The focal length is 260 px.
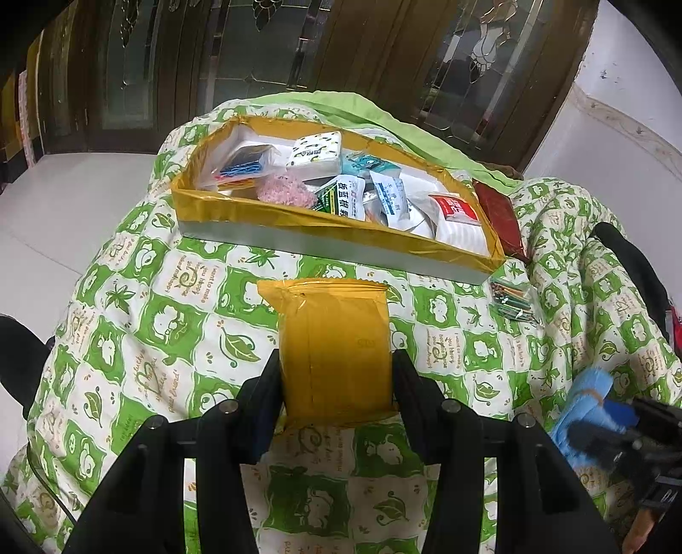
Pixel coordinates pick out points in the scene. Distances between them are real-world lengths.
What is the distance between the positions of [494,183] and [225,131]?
1.485ft

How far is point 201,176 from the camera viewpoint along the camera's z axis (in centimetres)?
19.2

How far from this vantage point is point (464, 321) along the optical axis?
213 millimetres

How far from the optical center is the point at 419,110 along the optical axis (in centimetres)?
83.7

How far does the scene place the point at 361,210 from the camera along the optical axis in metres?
0.227

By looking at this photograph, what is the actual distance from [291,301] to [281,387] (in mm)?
37

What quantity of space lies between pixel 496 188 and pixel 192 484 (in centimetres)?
56.1

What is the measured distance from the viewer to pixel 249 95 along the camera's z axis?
0.843 metres

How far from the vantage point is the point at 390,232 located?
18.0 cm

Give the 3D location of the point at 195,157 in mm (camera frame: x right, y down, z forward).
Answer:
(-121, -109, 176)

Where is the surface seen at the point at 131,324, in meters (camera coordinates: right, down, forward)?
(-0.132, 0.023, 0.126)

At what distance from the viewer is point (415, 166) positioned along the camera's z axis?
32.9 centimetres

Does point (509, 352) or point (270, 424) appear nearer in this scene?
point (270, 424)

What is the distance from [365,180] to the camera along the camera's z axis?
0.241 m

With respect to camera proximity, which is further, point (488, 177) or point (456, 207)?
point (488, 177)

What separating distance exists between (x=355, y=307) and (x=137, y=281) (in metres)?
0.151

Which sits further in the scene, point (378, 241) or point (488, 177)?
point (488, 177)

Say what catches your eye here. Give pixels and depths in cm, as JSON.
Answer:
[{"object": "yellow-rimmed tray", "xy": [323, 224], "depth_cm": 16.9}, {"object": "yellow packet", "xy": [335, 345], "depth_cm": 10.4}, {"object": "green quilt", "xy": [141, 323], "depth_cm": 13.0}]
